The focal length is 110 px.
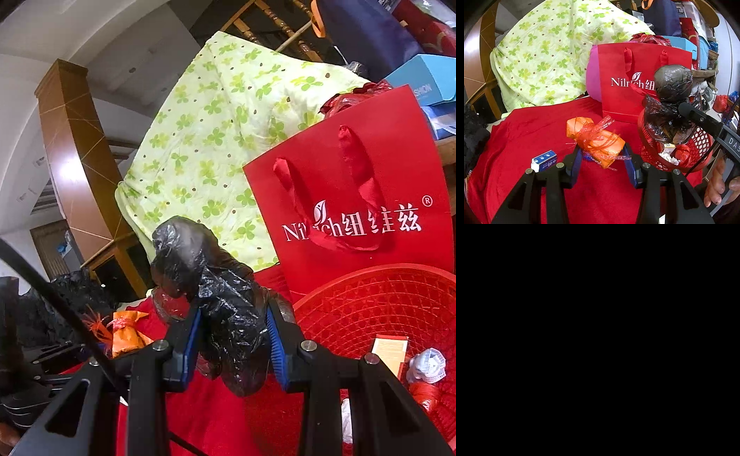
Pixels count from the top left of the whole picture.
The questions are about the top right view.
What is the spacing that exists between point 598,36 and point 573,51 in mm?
320

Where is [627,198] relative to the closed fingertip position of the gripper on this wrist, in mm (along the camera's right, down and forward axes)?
(64, 170, 73)

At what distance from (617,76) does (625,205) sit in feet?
1.247

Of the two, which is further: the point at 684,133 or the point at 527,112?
the point at 527,112

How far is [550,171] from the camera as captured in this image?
65 mm

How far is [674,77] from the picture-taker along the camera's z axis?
0.084 m

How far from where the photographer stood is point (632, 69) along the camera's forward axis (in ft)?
0.962

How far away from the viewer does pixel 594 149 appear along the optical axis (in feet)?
0.292

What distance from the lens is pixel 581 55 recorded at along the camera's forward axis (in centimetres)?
70.7

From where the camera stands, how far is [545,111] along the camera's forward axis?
65.5 cm

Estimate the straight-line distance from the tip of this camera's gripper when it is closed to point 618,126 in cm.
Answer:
31.3

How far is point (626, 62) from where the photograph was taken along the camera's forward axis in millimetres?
287

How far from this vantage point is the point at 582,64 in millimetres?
772

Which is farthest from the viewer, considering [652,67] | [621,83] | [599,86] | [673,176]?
[599,86]

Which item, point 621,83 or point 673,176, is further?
point 621,83

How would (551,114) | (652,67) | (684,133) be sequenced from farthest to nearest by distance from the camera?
(551,114) → (652,67) → (684,133)

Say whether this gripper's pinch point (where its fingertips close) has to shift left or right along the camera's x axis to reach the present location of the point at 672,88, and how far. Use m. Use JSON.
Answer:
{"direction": "right", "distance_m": 0.073}

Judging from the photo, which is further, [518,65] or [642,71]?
[518,65]

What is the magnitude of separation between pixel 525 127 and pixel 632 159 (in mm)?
668

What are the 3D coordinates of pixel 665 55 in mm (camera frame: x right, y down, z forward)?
(179, -176, 219)

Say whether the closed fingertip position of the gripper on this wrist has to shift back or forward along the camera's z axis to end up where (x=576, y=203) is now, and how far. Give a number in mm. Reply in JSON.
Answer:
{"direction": "forward", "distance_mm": 73}

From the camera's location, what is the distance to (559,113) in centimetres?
62.3

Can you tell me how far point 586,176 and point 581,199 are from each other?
0.075m

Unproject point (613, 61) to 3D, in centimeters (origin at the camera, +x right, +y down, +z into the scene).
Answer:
(3.7, -18.0, 30.4)

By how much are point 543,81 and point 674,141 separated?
0.995 m

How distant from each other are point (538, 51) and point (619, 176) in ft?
3.571

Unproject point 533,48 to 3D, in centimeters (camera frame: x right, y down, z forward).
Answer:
(-62.4, -64.1, 65.8)
